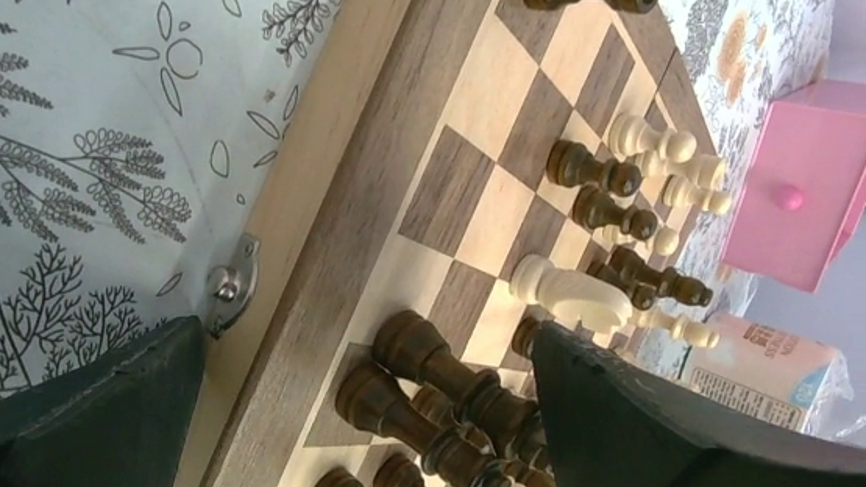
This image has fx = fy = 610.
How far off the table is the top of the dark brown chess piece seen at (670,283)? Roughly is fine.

7 centimetres

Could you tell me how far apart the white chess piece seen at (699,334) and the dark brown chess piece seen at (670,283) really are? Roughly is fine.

6 centimetres

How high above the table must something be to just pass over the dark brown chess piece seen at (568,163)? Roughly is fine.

5 centimetres

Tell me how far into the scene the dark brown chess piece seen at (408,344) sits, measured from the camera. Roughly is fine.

16 centimetres

